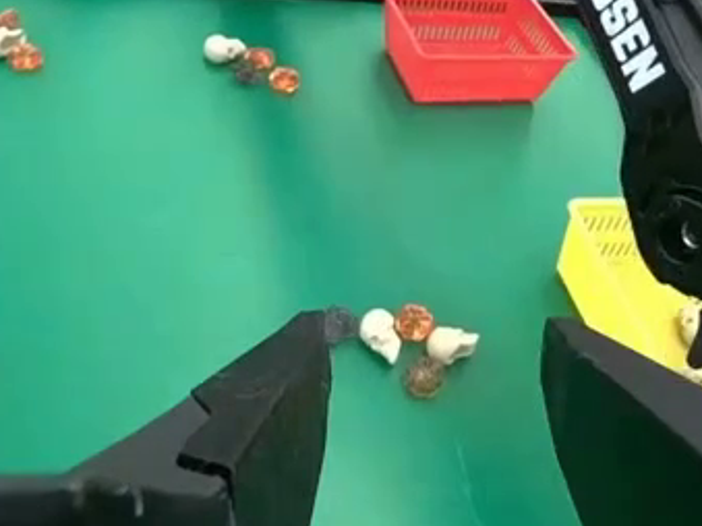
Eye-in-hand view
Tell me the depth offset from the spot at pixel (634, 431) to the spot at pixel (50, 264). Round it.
Around 33 cm

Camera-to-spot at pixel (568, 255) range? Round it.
Around 46 cm

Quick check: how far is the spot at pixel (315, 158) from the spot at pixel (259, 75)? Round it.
Around 10 cm

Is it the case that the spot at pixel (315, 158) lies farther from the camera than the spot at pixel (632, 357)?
Yep

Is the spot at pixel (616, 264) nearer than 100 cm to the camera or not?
Yep

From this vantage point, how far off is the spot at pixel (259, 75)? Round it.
Around 56 cm

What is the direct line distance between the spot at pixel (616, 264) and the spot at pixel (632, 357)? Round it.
Around 43 cm

